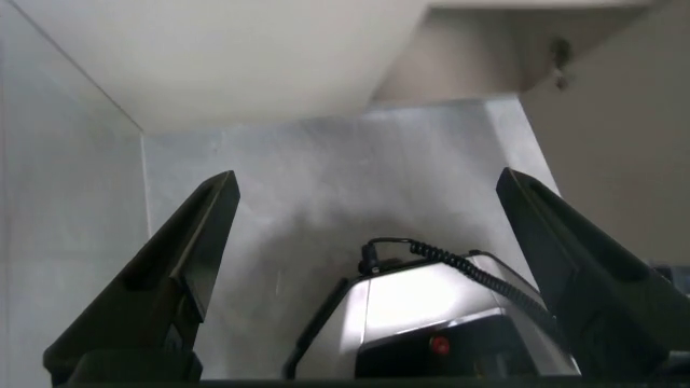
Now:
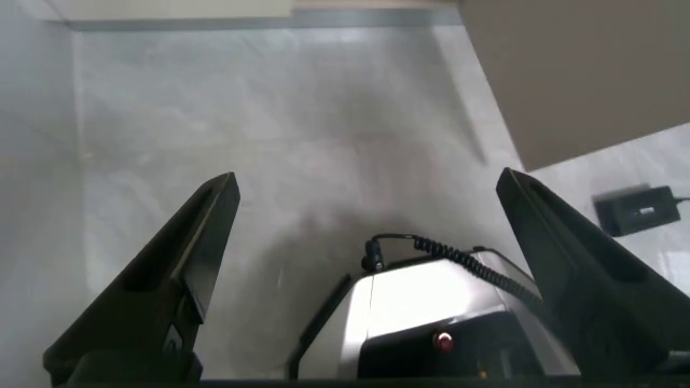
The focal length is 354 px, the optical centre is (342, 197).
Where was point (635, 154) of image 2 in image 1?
hidden
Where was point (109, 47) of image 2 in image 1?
[171, 144]
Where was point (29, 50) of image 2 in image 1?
[112, 178]
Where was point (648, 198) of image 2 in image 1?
out of view
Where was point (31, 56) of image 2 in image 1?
[114, 183]
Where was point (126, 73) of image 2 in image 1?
[189, 170]
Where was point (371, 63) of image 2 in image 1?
[428, 142]
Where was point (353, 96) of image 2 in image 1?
[411, 177]
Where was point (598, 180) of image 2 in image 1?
hidden
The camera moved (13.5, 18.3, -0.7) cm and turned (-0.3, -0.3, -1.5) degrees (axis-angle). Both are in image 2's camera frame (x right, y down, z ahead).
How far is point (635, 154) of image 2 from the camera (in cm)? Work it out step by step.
In image 1: hidden, so can't triangulate
Estimated depth ≈ 92.8 cm
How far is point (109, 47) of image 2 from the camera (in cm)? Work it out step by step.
In image 1: (171, 144)
Lens distortion: small
Corrected for the turn = (171, 144) rotated by (0.3, 0.3, 1.5) degrees = (175, 138)
Disparity in y = 138 - 47 = 91 px
Pixels from centre = 138 - 197 = -59 px
Depth = (focal length × move down - pixels from centre × move ahead) / disparity = (354 × 18.3 - (-59) × (-0.7)) / 91 = (6478.2 - 41.3) / 91 = 6436.9 / 91 = 70.7 cm
